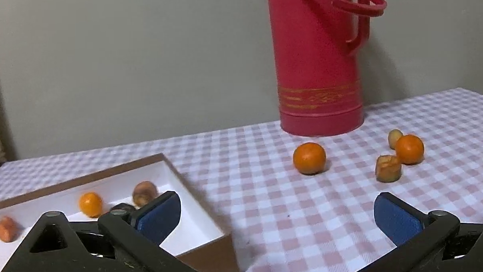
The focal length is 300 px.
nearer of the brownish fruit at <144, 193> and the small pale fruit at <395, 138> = the brownish fruit
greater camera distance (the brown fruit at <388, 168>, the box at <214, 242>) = the brown fruit
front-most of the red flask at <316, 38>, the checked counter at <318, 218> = the checked counter
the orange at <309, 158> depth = 35.6cm
